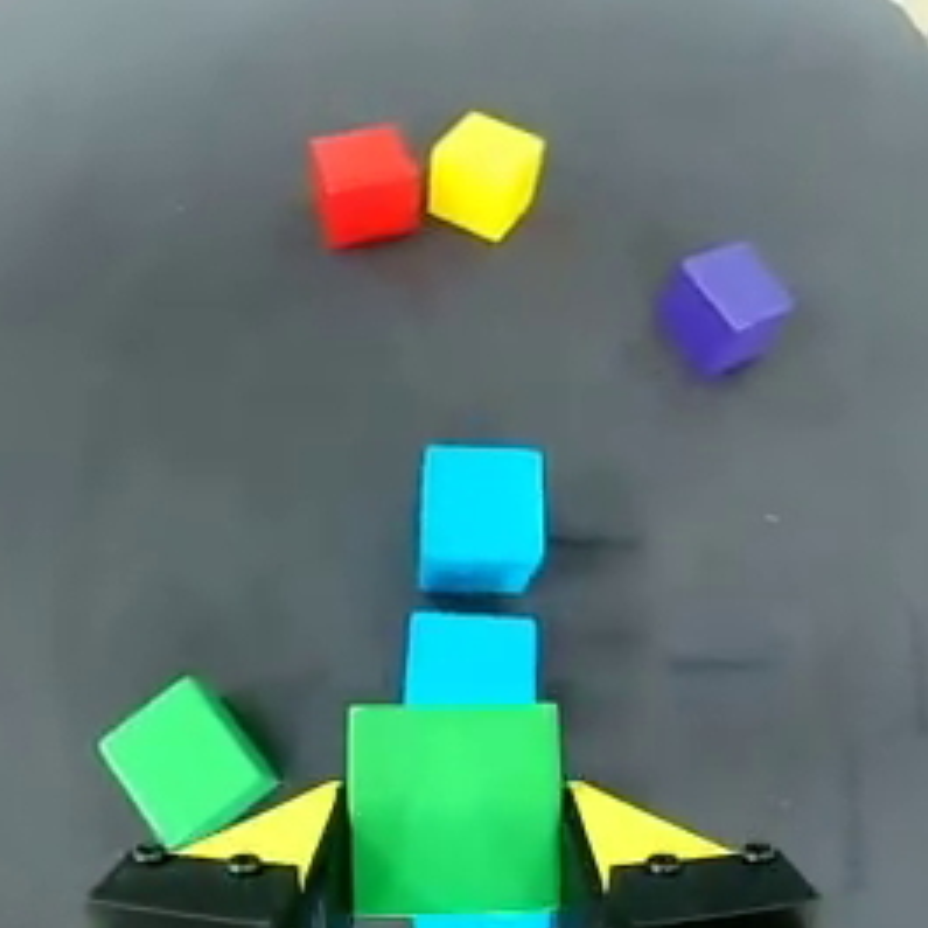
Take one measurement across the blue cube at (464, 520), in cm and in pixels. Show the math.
Physical span ≈ 3.0 cm
Edges: (421, 520), (544, 520)
Span in pixels = 544 − 421 = 123 px
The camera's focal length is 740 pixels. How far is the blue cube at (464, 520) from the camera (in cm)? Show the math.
Distance from the camera = focal length × physical span / span in pixels = 740 × 3.0 / 123 = 18.0 cm
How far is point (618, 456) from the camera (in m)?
0.226
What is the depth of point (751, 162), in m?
0.290
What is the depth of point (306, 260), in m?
0.243
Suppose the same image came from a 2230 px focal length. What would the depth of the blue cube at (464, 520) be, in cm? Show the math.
Distance from the camera = focal length × physical span / span in pixels = 2230 × 3.0 / 123 = 54.4 cm
